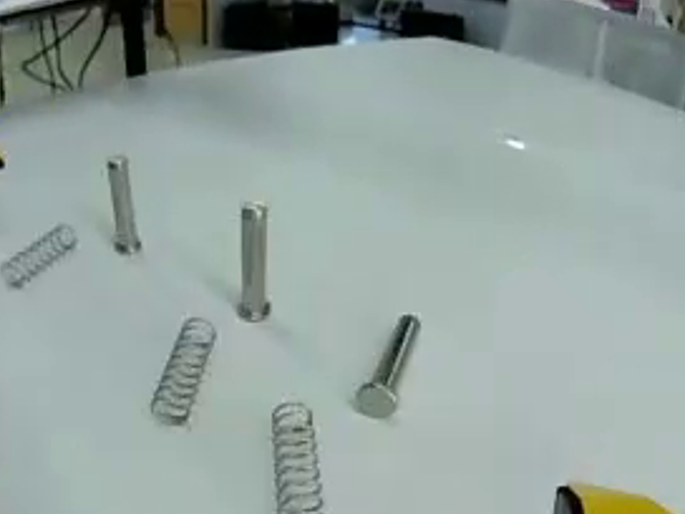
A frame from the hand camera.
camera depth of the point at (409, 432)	8.1 in
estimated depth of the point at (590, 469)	7.6 in
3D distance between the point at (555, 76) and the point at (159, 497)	41.4 in
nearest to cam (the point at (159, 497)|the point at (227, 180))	the point at (159, 497)
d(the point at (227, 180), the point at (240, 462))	10.4 in
